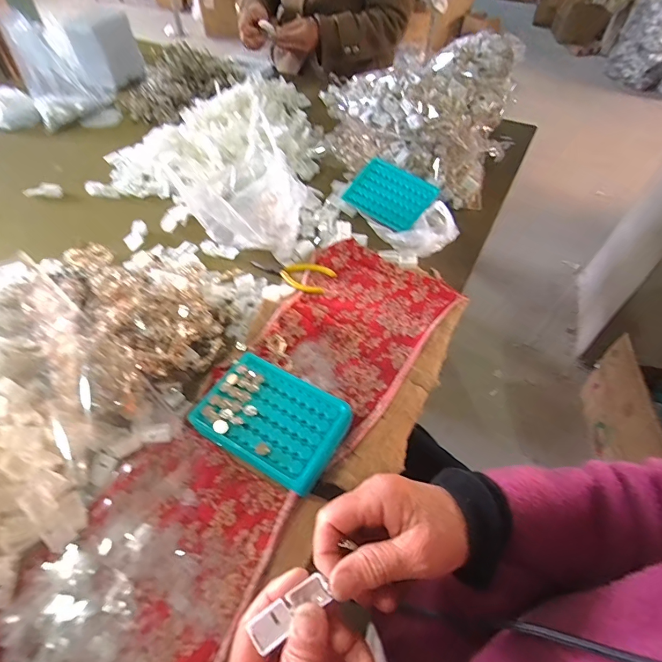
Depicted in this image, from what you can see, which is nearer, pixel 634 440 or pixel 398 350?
pixel 398 350

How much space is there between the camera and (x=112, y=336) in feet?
1.386

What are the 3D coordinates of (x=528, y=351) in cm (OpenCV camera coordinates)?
(65.6, 6.9, 135.2)

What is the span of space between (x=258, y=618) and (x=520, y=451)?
105.1 cm

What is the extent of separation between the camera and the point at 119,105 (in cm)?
92.2

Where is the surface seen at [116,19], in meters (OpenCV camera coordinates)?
(-0.512, -0.742, 0.967)

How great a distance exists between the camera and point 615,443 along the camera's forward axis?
1007mm

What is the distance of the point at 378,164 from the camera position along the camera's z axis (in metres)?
0.672

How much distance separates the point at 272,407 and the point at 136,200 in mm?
496

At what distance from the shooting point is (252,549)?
35.1 cm

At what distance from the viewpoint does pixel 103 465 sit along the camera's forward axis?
1.304 feet

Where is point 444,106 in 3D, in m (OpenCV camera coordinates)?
(0.172, -0.339, 0.614)

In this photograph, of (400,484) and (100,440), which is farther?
(100,440)

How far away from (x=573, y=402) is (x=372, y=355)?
1.029 metres

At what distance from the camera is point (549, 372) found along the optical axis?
1311 mm

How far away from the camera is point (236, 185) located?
2.076 feet

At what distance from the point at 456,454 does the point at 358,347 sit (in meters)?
0.786

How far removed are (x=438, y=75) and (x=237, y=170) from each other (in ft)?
1.152

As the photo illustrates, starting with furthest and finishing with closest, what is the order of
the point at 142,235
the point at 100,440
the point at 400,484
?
the point at 142,235 > the point at 100,440 > the point at 400,484

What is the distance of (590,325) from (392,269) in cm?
113.1

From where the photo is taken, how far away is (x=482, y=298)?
1.494 metres

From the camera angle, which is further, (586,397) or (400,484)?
(586,397)

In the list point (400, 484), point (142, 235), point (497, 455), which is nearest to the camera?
point (400, 484)
